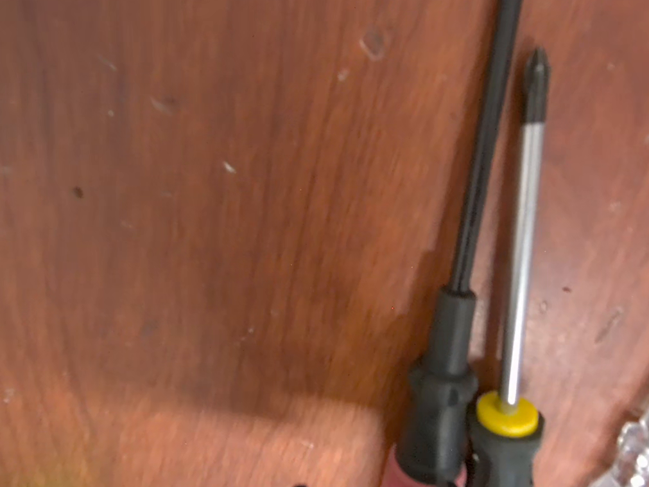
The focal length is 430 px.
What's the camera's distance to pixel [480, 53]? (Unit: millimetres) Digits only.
83
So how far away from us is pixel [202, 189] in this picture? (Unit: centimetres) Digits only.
9.7
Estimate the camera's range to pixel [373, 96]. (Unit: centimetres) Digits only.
8.8
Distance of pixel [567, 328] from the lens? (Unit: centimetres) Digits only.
10.1
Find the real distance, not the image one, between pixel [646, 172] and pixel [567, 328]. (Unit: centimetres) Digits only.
3.8
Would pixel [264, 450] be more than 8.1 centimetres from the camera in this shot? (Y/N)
Y
